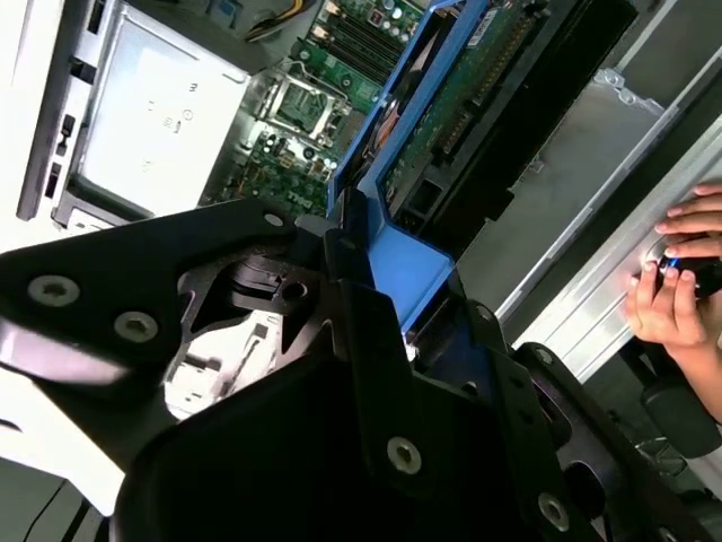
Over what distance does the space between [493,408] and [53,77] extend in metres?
0.298

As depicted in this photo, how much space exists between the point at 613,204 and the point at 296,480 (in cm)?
30.7

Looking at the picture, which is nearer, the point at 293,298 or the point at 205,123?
the point at 293,298

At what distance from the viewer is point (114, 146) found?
0.288 metres

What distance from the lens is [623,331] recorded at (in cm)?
56.2

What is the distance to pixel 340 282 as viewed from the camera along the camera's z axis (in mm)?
96

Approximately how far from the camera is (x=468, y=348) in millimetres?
113

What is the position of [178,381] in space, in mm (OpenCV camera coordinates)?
(-231, 143, 567)

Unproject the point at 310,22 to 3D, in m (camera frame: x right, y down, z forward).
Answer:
(-0.042, -0.213, 0.383)

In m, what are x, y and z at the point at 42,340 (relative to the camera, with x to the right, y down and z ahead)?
(-0.043, 0.010, 0.060)

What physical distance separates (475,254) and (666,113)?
0.709 feet

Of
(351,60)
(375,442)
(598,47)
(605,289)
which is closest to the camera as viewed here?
(375,442)

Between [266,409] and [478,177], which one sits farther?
[478,177]

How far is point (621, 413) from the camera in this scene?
5.773 feet

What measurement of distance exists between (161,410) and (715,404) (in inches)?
31.16

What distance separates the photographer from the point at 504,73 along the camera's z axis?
0.116 meters

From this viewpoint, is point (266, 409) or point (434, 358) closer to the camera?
point (266, 409)

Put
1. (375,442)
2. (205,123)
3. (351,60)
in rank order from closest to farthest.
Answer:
1. (375,442)
2. (205,123)
3. (351,60)

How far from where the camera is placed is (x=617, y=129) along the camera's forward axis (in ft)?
1.102

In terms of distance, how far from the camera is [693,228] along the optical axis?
469mm

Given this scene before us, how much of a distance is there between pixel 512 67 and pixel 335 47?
30.8cm

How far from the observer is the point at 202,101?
0.276m

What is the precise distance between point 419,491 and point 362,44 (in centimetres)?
39.3
